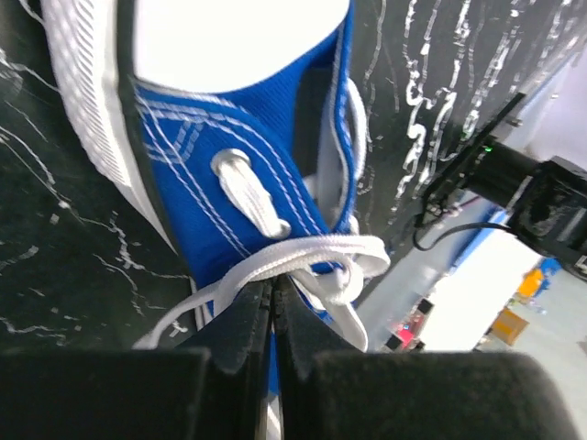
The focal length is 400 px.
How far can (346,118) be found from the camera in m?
0.13

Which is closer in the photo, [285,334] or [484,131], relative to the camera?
[285,334]

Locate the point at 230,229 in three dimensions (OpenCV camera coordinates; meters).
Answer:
(-0.019, 0.003, 0.119)

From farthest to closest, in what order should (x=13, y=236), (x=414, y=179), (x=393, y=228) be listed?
(x=393, y=228) → (x=414, y=179) → (x=13, y=236)

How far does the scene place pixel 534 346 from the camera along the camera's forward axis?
2.27 metres

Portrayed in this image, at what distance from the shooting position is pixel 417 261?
0.59 metres

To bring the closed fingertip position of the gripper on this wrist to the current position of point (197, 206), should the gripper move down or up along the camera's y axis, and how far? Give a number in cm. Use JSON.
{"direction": "up", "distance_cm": 2.3}

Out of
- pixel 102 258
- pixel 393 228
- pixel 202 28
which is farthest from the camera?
pixel 393 228

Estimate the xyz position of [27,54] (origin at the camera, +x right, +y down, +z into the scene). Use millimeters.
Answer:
(-63, -39, 91)

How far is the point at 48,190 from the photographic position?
0.11m

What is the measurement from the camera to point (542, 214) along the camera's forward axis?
412 millimetres

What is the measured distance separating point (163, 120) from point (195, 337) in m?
0.05

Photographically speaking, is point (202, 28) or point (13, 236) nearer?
point (202, 28)

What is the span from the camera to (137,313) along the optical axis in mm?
175

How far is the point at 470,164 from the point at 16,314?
0.44 m

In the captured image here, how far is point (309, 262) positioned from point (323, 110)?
0.05m

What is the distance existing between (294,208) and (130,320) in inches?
4.06

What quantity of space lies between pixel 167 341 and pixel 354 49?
174 millimetres

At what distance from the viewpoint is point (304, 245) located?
123 mm

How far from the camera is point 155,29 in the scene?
0.251 feet

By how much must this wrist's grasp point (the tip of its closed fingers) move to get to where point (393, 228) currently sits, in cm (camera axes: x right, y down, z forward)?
(10.7, -1.0, 25.2)

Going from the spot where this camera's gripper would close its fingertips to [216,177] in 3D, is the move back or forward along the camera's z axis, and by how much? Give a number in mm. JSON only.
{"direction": "back", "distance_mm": 43}

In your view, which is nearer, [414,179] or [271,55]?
[271,55]

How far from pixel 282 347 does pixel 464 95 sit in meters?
0.33

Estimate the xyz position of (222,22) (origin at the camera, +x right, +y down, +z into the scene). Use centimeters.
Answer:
(-1.5, -4.2, 8.3)

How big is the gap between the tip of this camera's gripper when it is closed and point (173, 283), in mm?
59

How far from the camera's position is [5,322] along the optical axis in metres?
0.13
